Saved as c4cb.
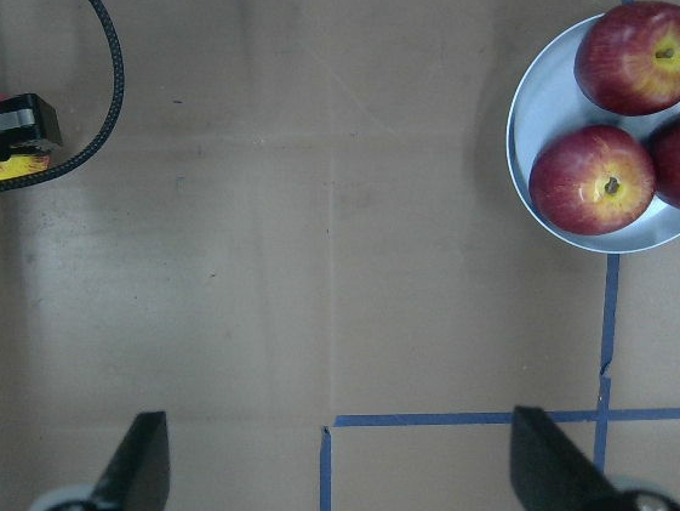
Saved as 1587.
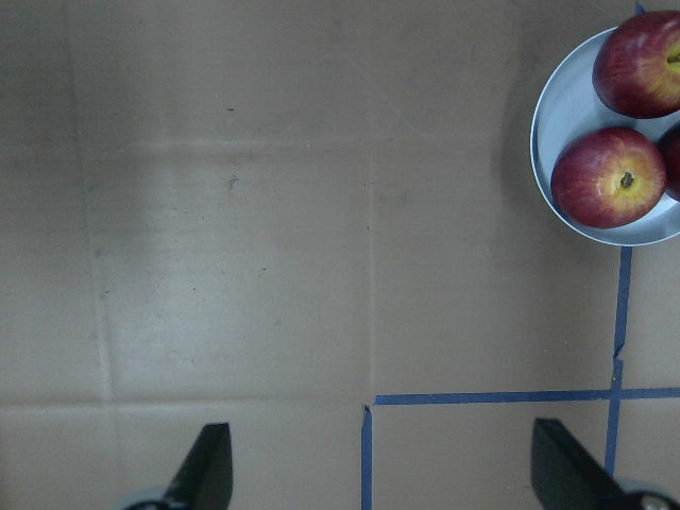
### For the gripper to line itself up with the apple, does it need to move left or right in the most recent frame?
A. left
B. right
B.

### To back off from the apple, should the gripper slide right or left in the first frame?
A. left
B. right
A.

